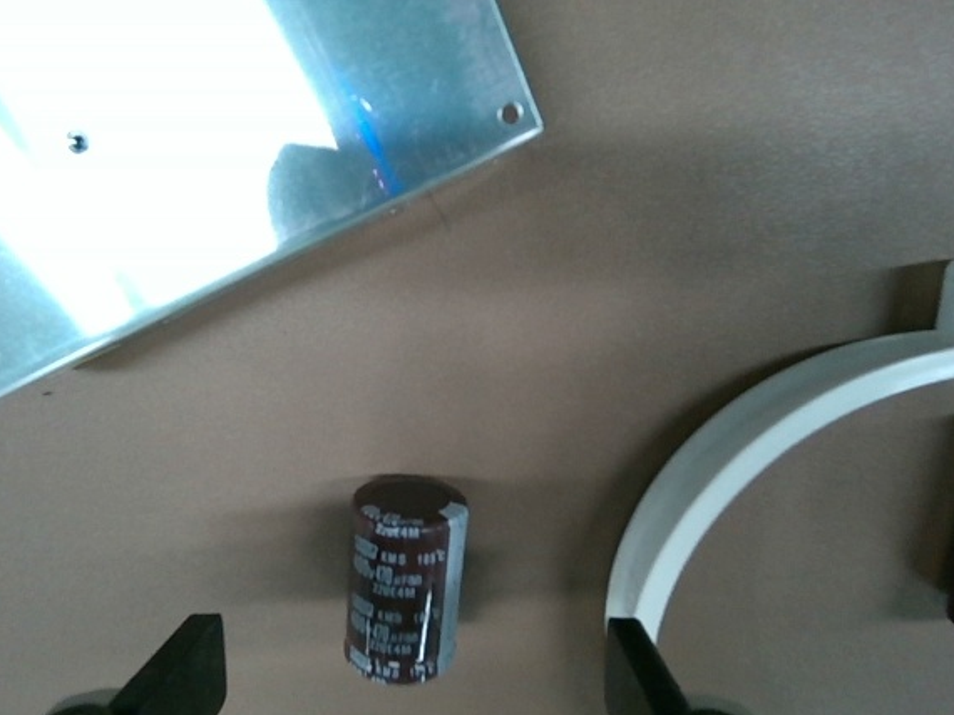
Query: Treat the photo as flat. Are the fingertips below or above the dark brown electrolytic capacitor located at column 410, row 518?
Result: below
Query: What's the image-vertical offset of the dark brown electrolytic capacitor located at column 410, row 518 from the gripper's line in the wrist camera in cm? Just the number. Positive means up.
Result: +3.6
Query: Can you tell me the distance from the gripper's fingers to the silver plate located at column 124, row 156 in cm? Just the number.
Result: 12.8
